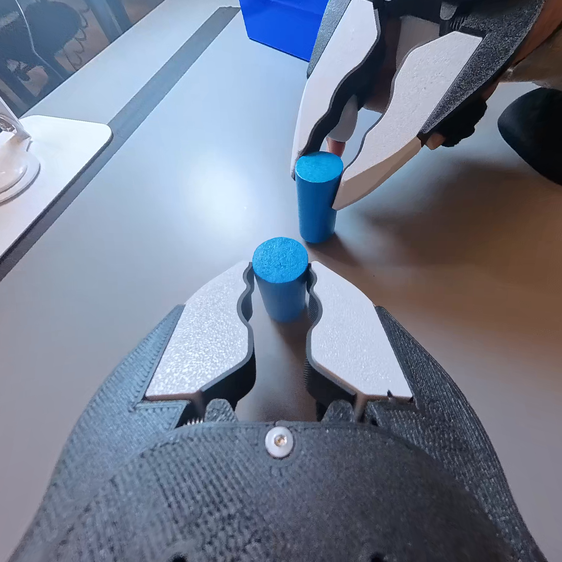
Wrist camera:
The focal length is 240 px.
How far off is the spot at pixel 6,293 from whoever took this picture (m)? approx. 0.21m
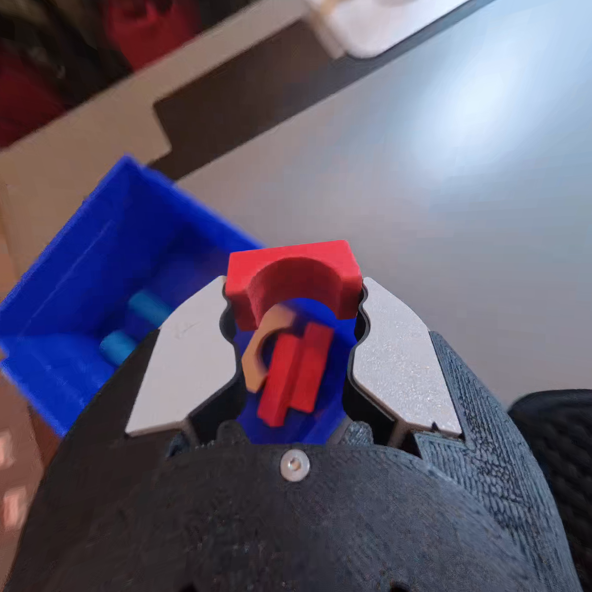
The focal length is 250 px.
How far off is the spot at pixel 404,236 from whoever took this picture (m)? approx. 0.28m
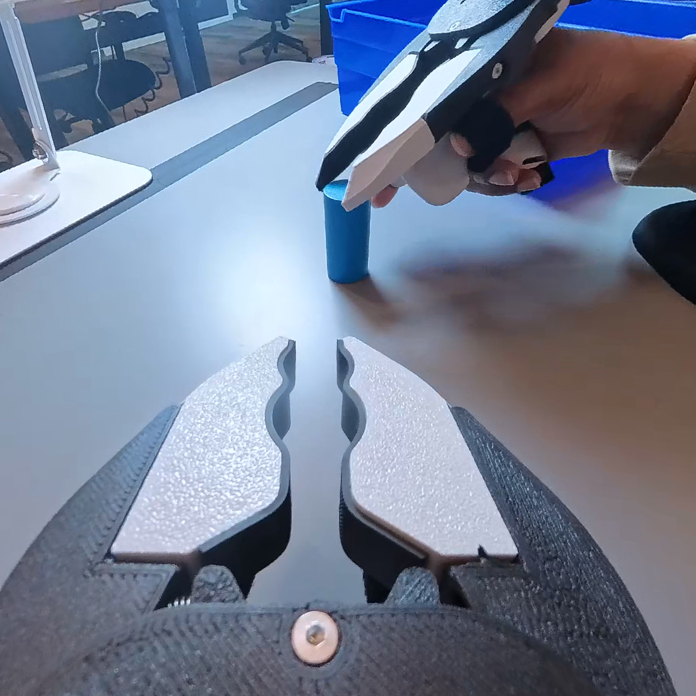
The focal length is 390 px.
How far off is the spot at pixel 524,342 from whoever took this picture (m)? approx. 0.24m
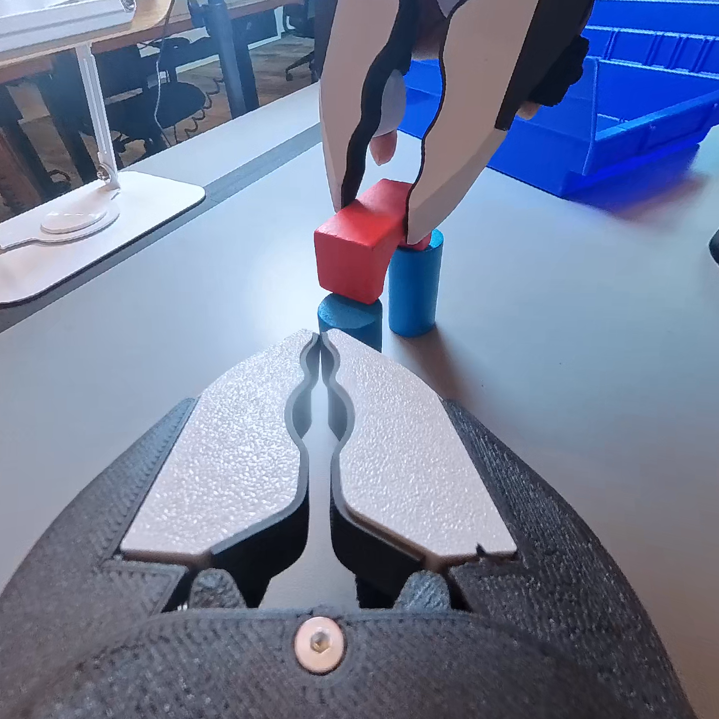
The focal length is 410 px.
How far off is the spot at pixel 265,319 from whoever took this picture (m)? approx. 0.28m
